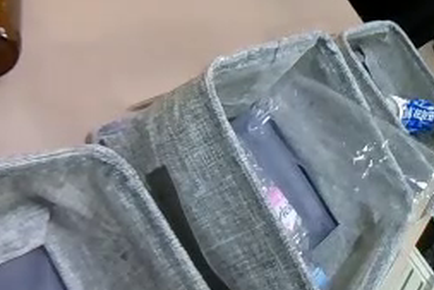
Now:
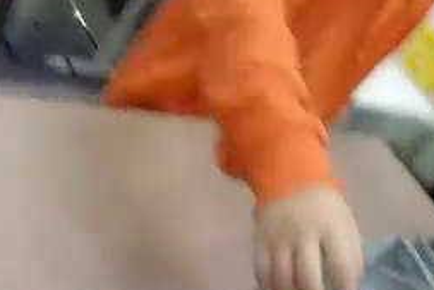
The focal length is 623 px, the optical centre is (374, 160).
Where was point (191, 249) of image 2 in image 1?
[49, 53]
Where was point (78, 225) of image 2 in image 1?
out of view
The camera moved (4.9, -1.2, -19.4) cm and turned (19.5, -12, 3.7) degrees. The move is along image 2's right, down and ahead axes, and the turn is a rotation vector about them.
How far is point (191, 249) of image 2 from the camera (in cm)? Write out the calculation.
Same point in image 1: (49, 53)
Lens distortion: too large to triangulate
Depth ≈ 68.6 cm
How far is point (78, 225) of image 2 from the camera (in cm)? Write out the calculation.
Same point in image 1: out of view, so can't triangulate
Depth ≈ 57.9 cm
